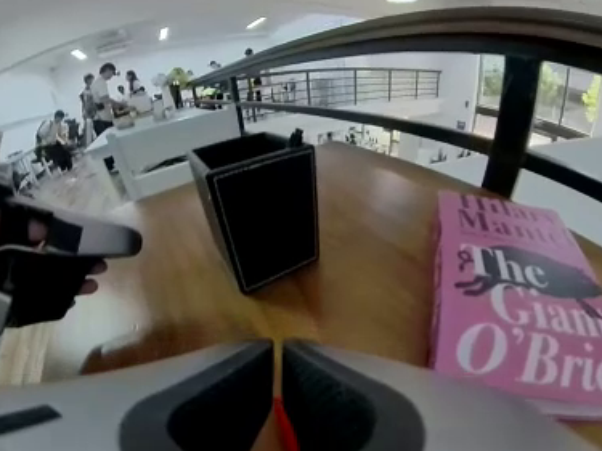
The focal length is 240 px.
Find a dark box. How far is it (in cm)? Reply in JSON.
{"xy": [256, 185], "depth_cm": 17.1}
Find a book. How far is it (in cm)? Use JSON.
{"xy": [495, 265], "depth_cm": 15.7}
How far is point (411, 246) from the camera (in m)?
0.24
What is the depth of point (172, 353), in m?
0.17
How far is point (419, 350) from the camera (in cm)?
14.7
